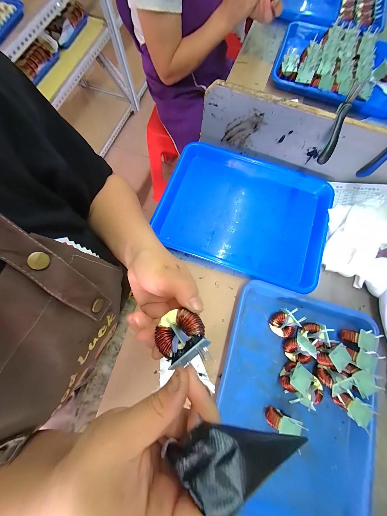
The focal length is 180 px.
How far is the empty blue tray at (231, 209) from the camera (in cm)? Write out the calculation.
Opposite edges: (165, 188), (326, 240)
Real size parallel to the image plane: about 35.5 cm
Size in pixels = sqrt((326 - 165)^2 + (240 - 188)^2) = 169 px
Distance = focal length * real size / size in pixels = 180 * 35.5 / 169 = 37.8 cm
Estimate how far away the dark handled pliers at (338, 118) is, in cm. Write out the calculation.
Opposite edges: (358, 84), (319, 164)
Real size parallel to the image plane: about 14.4 cm
Size in pixels = sqrt((358 - 319)^2 + (164 - 84)^2) = 89 px
Distance = focal length * real size / size in pixels = 180 * 14.4 / 89 = 29.1 cm
